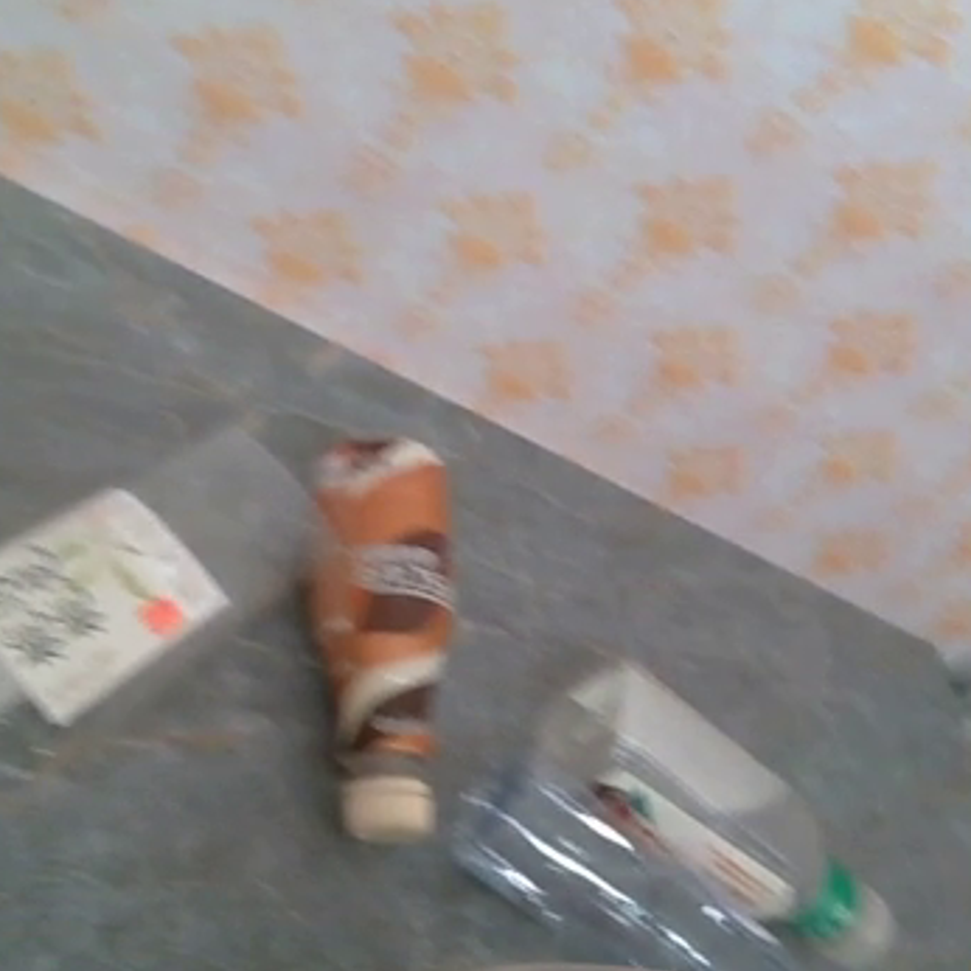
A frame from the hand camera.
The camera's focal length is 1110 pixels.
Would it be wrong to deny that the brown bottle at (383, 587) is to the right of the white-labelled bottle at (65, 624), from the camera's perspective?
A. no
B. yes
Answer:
B
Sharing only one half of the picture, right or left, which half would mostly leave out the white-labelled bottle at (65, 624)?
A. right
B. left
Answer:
A
